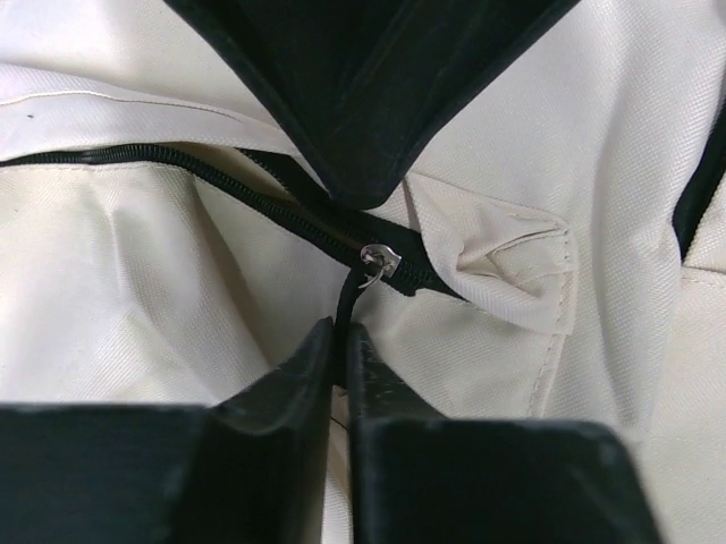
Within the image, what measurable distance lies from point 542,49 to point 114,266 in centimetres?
15.6

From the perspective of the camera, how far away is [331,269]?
0.148 metres

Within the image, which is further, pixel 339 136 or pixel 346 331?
pixel 346 331

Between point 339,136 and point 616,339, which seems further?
point 616,339

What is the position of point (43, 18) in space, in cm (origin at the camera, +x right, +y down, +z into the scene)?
(-11.9, -9.6, 16.4)

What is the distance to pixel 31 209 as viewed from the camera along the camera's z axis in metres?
0.160

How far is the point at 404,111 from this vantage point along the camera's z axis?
9.4 cm

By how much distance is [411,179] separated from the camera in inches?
5.46

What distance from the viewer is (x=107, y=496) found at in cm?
3.0

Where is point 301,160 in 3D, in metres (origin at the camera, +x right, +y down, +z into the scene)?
(-0.019, -0.037, 0.142)

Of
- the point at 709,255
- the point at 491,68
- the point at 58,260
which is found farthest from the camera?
the point at 58,260

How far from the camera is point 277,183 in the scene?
0.149 meters

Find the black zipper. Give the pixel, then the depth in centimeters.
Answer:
(171, 159), 14.8 centimeters

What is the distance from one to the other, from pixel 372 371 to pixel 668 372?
9.6cm

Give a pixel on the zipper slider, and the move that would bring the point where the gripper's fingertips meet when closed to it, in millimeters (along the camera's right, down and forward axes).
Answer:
(382, 261), offset (13, -22, -11)

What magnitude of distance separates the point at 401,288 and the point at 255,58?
85mm

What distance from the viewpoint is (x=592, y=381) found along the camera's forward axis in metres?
0.134

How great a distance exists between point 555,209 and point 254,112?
104 millimetres

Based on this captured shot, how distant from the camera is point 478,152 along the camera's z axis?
0.444 feet
